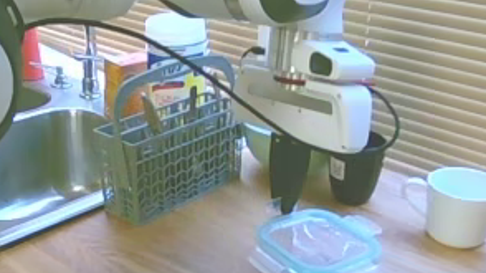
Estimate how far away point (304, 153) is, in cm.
77.7
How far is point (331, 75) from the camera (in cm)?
68.3
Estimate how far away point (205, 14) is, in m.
0.696
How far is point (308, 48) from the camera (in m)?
0.699
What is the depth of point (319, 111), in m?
0.723
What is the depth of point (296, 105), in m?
0.750
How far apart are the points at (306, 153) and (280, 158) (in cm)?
3.5
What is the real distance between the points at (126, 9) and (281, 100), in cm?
30.9
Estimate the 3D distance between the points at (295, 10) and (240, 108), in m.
0.209
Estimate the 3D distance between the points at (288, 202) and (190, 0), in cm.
26.9
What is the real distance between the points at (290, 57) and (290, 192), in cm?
16.8
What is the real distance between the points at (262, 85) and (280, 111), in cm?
4.7
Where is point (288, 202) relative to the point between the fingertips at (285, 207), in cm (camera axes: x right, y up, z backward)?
0.3, 0.6, 1.4
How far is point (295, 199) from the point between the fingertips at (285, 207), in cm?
1.8
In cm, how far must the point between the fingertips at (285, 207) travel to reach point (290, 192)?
2.9
